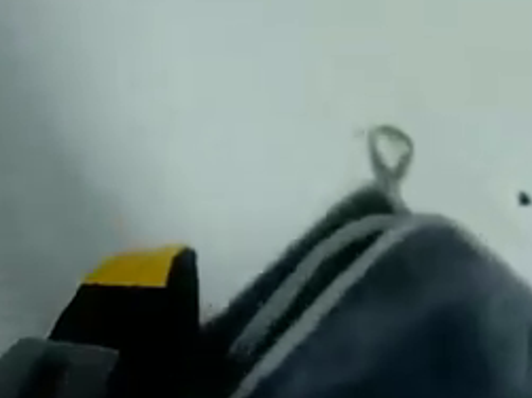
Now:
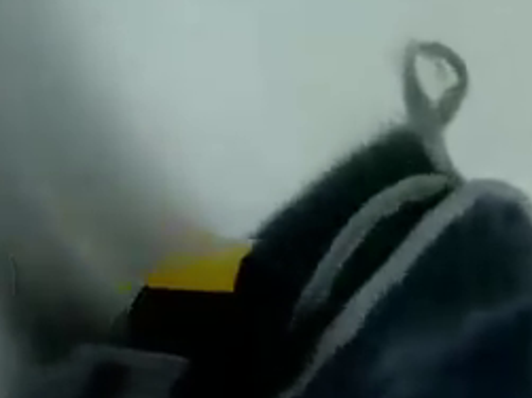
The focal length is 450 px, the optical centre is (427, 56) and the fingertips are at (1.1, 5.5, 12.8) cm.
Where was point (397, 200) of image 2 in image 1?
[345, 238]
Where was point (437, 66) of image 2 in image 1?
[391, 140]
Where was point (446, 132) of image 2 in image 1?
[400, 184]
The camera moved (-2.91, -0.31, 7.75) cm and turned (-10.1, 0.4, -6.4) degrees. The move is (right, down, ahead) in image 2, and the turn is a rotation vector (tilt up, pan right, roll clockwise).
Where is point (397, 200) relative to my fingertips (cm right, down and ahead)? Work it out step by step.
In image 1: (345, 238)
Lens distortion: too large to triangulate
Depth by eye ≈ 13.6 cm
Right of the camera = (x - centre x) * depth / focal length = (397 - 427) * 13.6 / 450 = -0.9 cm
Down from the camera = (y - centre y) * depth / focal length = (200 - 56) * 13.6 / 450 = 4.4 cm
Offset = (right, down, depth) - fingertips = (-0.9, 4.4, 13.6) - (1.1, 5.5, 12.8) = (-2.0, -1.1, 0.8) cm
Would the fingertips close on that exact spot? maybe
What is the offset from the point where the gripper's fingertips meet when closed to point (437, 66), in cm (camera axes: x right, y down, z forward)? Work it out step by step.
In image 1: (391, 140)
Lens distortion: small
Without the rotation = (391, 140) rotated by (10.1, -0.4, 6.4) degrees = (384, 55)
Parallax in x = 384 - 437 = -53 px
Pixels from centre = 384 - 427 = -43 px
Depth = (focal length * move right - pixels from centre * move ahead) / parallax = (450 * (-2.91) - (-43) * 7.75) / (-53) = (-1309.5 - (-333.25)) / (-53) = -976.25 / (-53) = 18.4 cm
Right of the camera = (x - centre x) * depth / focal length = (437 - 427) * 18.4 / 450 = 0.4 cm
Down from the camera = (y - centre y) * depth / focal length = (66 - 56) * 18.4 / 450 = 0.4 cm
Offset = (right, down, depth) - fingertips = (0.4, 0.4, 18.4) - (1.1, 5.5, 12.8) = (-0.7, -5.1, 5.6) cm
Would the fingertips close on that exact spot? no
